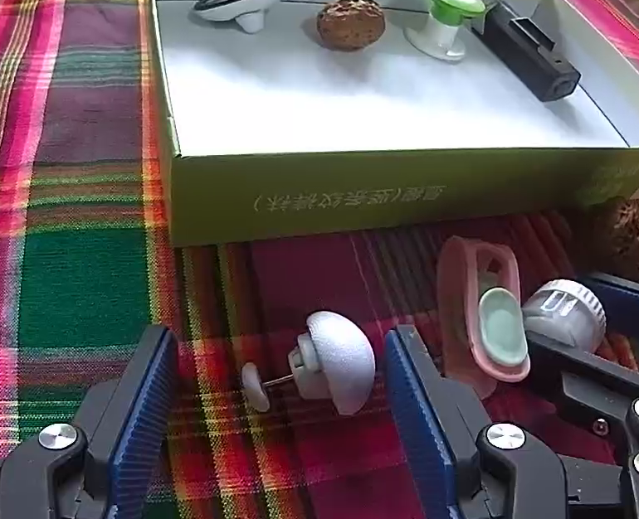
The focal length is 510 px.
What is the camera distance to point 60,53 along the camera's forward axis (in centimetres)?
17.5

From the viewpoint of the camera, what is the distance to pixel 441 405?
0.296 feet

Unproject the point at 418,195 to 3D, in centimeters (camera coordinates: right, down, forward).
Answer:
(2.9, -1.9, 14.9)

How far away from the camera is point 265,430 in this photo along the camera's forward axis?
0.120m

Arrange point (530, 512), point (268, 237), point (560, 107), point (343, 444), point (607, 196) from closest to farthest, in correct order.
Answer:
point (530, 512) < point (343, 444) < point (268, 237) < point (607, 196) < point (560, 107)

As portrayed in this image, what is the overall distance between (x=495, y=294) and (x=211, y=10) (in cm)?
15.6

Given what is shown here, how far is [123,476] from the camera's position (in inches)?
2.94

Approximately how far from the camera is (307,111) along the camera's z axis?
0.186 metres

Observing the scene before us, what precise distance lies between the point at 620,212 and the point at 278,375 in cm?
13.1

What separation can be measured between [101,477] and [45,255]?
3.21 inches

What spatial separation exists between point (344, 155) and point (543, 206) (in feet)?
0.319

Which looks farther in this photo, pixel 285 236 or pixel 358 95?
pixel 358 95

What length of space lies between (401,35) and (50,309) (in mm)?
204

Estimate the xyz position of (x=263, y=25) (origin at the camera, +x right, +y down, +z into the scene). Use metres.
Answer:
(-0.024, -0.102, 0.206)

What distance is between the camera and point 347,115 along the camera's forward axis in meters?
0.190

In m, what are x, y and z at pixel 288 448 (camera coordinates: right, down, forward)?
(-0.007, 0.047, 0.119)

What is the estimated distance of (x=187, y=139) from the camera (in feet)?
0.538

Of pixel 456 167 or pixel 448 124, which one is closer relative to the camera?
pixel 456 167

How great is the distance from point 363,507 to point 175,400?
2.08 inches

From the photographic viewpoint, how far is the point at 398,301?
151 millimetres

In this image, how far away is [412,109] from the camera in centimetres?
20.3

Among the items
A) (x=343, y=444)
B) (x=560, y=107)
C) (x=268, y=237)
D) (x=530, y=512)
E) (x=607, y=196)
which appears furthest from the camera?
(x=560, y=107)
